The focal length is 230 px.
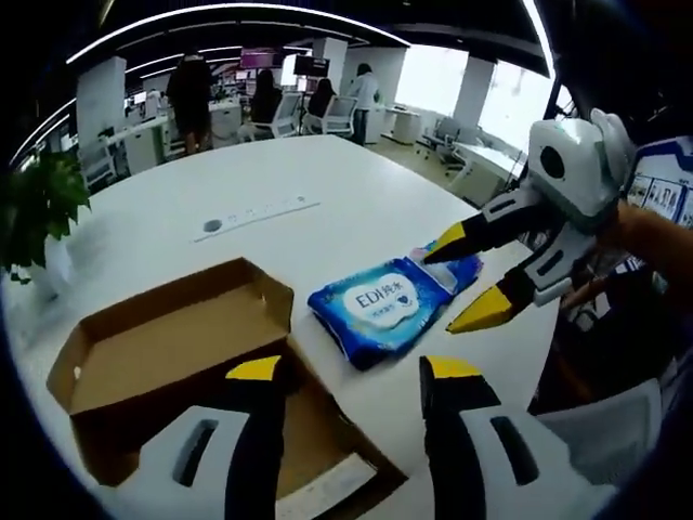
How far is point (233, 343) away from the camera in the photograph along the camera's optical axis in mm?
165

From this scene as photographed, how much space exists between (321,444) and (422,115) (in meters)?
5.477

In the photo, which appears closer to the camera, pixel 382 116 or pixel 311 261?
pixel 311 261

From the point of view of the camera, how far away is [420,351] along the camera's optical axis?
0.913 ft

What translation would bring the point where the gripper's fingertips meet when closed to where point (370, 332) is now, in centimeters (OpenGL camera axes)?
(2.1, -3.4, -12.7)

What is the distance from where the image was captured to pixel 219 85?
10.731 ft

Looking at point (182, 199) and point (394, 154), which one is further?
point (394, 154)

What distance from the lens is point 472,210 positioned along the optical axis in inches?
25.28

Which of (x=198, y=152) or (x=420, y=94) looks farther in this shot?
(x=420, y=94)

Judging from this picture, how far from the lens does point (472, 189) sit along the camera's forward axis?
2.511 metres

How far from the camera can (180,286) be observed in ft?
0.765

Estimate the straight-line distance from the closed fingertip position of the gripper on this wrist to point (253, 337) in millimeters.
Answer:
98

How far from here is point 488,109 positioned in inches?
129.09

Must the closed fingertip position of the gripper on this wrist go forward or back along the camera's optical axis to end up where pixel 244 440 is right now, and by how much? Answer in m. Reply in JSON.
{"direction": "back", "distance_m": 0.081}

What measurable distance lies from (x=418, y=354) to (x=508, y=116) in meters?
4.951

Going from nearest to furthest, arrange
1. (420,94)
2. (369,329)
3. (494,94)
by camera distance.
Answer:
(369,329)
(494,94)
(420,94)

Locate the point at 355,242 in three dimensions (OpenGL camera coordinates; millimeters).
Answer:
(3, 29, -426)

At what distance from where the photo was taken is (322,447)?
0.170 m

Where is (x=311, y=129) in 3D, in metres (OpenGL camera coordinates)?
(-0.570, 1.700, -2.657)

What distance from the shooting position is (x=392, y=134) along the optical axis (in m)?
4.335

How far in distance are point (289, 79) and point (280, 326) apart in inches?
160.34

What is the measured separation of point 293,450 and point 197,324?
171mm

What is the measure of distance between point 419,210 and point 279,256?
1.219 ft

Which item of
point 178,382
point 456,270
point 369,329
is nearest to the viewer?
point 178,382

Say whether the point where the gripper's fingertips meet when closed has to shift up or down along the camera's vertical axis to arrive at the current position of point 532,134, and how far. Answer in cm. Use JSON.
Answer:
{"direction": "up", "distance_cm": 14.3}

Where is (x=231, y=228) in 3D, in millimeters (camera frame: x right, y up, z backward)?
(-240, 58, -398)

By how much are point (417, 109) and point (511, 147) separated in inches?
88.35
